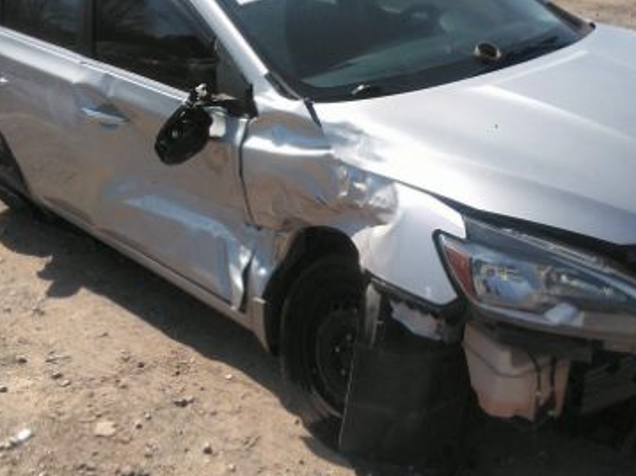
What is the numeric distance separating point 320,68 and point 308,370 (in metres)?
1.09

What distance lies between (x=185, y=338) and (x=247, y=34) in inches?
57.5

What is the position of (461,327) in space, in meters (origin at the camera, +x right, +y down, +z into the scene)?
(0.40, 0.25, 2.57)

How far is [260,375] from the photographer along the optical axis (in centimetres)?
379

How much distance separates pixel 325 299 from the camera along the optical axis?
3135 mm

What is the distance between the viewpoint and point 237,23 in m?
3.37

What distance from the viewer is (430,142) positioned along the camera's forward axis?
2788 mm

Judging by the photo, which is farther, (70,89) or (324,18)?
(70,89)

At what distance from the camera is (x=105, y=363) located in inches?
155

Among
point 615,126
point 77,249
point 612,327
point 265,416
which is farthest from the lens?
point 77,249

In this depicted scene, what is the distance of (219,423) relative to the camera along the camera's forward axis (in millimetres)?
3491

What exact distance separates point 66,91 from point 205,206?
1.10 m

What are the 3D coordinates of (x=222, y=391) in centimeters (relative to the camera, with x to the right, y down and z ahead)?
(-38, 62, 369)

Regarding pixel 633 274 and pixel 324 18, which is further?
pixel 324 18

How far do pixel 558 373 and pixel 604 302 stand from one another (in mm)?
253

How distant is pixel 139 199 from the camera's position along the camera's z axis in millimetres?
3936

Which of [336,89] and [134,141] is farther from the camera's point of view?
[134,141]

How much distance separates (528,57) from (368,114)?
0.89 meters

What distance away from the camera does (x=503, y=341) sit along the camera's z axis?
2481 millimetres

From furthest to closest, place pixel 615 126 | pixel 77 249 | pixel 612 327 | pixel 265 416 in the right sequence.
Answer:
pixel 77 249 > pixel 265 416 > pixel 615 126 > pixel 612 327

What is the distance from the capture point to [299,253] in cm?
315

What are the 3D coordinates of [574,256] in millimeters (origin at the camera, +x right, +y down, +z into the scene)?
(686, 50, 2445)

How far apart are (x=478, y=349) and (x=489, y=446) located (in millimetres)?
828
